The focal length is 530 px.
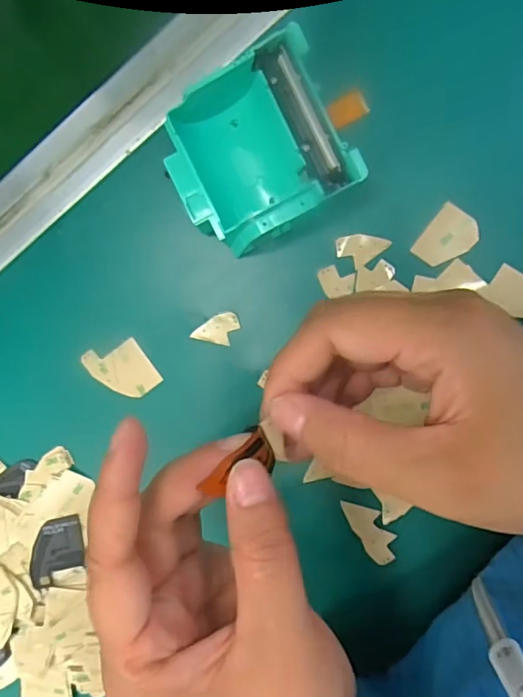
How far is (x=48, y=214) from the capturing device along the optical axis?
0.954 ft

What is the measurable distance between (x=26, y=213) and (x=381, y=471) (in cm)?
23.9

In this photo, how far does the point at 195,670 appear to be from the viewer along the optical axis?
173 millimetres

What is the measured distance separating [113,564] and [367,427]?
0.091m

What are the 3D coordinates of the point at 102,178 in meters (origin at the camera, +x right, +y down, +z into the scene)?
(-0.085, -0.091, 0.284)

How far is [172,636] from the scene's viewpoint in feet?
0.579

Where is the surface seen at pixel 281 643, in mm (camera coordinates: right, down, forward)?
(6, 91, 164)

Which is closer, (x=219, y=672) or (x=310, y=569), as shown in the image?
(x=219, y=672)

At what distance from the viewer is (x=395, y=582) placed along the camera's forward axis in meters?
0.277

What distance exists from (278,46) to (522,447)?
0.189 meters

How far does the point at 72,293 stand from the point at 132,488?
0.564ft

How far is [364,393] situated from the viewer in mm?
222

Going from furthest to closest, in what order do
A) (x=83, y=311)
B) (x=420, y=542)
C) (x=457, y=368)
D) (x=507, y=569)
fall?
(x=83, y=311), (x=420, y=542), (x=507, y=569), (x=457, y=368)

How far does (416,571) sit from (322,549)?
0.049 metres

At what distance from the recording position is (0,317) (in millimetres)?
305

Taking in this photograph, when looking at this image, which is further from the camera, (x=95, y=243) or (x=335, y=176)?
(x=95, y=243)

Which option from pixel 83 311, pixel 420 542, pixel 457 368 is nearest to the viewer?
pixel 457 368

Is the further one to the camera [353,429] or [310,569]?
[310,569]

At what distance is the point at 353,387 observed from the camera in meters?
0.220

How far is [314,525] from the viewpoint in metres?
0.282

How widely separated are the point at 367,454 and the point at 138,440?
2.86 inches

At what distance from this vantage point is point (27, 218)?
293 mm

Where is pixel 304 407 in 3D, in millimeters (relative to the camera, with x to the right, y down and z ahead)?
(14, 20, 177)
